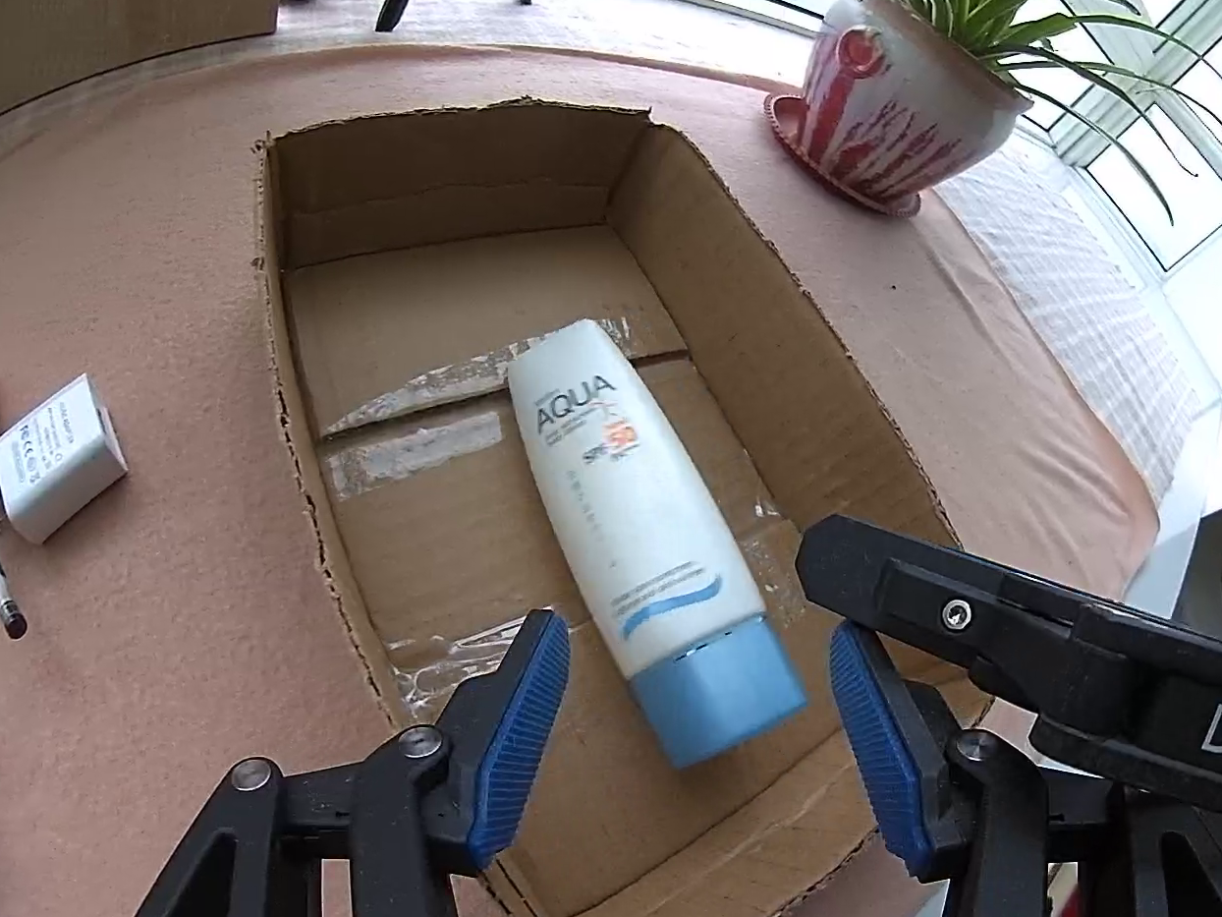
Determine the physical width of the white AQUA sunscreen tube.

Side to side, the width of the white AQUA sunscreen tube is about 4.5 cm.

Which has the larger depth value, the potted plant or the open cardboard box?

Of the potted plant and the open cardboard box, the more distant from the viewpoint is the potted plant.

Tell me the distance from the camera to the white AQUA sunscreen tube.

Along the camera's viewing axis, the white AQUA sunscreen tube is 16.0 cm out.

